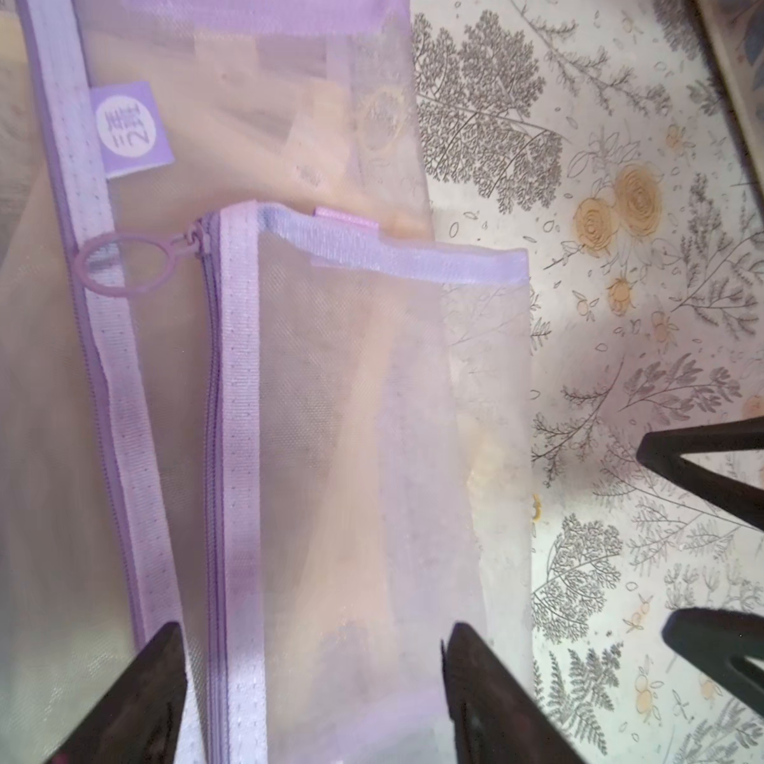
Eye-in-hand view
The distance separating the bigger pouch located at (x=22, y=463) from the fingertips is 10.6 cm.
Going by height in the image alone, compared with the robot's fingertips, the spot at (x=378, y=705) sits lower.
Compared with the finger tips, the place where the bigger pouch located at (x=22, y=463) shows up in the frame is higher.
